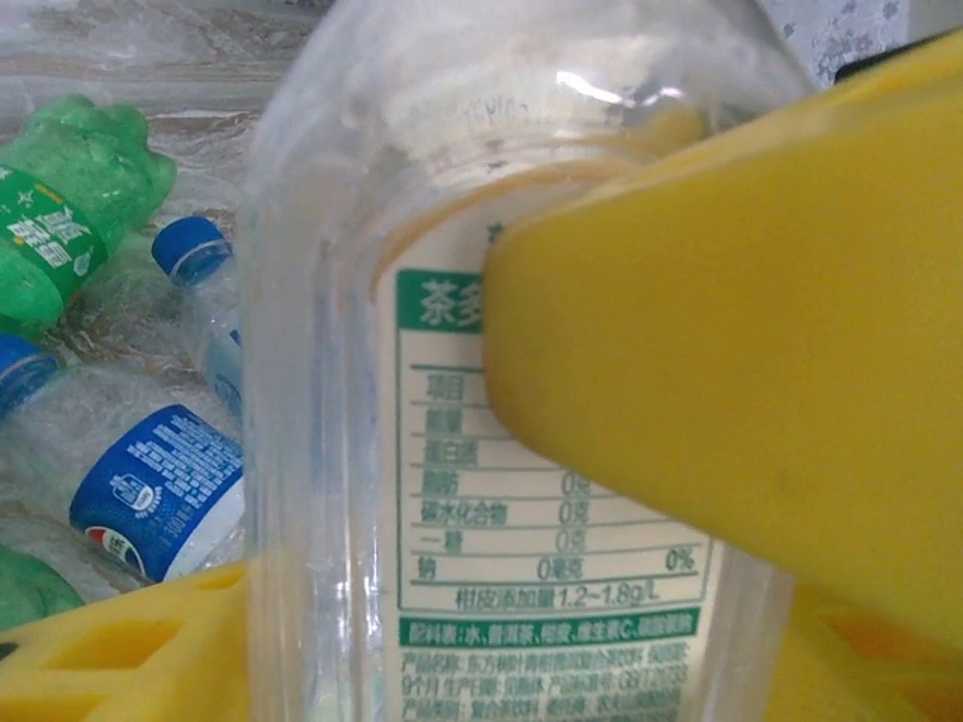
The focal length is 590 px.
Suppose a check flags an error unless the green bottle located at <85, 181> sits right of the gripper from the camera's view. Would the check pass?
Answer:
No
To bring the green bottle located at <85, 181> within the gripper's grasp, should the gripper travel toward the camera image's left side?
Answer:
Yes
